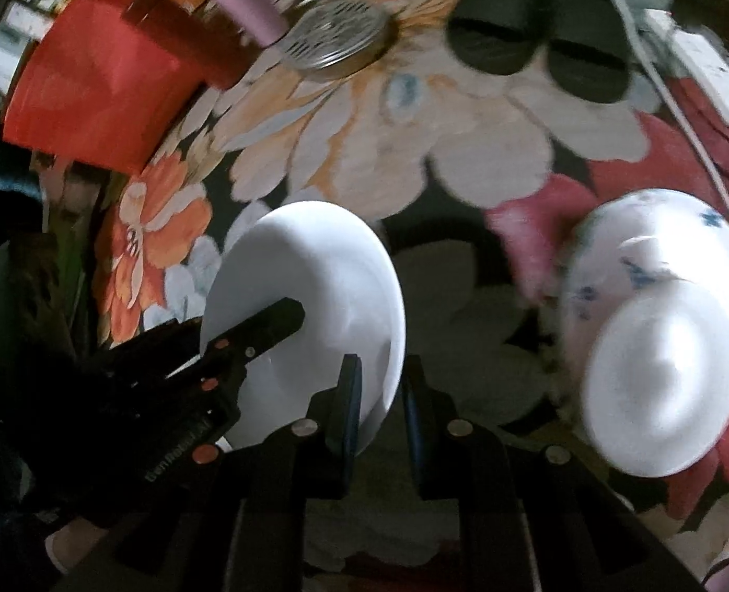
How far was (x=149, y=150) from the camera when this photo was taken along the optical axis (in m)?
0.423

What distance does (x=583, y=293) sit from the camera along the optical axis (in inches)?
7.07

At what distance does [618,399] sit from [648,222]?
131mm

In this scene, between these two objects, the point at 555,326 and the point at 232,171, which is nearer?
the point at 555,326

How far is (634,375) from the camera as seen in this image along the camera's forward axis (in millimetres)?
122

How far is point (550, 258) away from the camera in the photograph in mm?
218

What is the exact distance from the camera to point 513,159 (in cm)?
23.3

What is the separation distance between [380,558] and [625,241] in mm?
350

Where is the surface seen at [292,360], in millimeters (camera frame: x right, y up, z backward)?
(-37, -34, -162)

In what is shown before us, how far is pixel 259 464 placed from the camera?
6.5 cm

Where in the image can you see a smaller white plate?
(660, 391)

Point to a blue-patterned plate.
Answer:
(697, 229)

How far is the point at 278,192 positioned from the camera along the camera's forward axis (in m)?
0.316

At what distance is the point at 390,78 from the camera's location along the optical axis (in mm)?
283

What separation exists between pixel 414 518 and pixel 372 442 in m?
0.083

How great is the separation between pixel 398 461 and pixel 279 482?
0.707 feet

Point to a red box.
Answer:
[95,99]

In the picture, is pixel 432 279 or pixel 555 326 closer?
pixel 555 326

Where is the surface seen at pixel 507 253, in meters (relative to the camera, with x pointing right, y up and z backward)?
(0.111, 0.033, -0.231)

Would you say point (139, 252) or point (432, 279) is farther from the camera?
point (139, 252)
